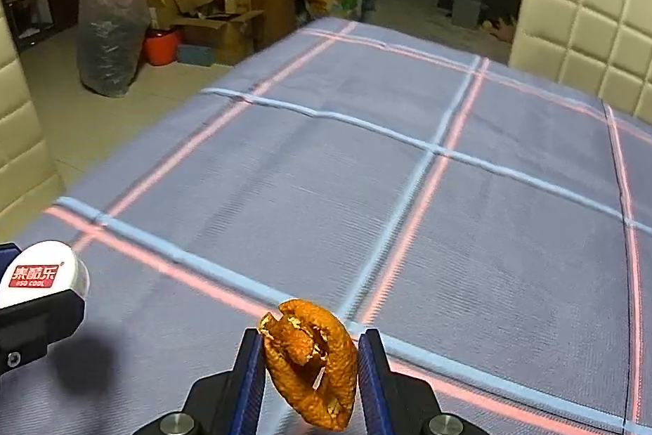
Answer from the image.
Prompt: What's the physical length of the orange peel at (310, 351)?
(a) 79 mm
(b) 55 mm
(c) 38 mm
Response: (c) 38 mm

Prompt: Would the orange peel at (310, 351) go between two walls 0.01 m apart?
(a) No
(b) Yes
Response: (a) No

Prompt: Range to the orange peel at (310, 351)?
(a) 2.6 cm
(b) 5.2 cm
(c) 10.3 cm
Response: (c) 10.3 cm

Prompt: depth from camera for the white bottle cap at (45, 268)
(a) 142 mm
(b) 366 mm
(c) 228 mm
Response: (a) 142 mm

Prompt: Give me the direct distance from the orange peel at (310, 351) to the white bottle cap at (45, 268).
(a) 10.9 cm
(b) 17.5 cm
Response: (a) 10.9 cm

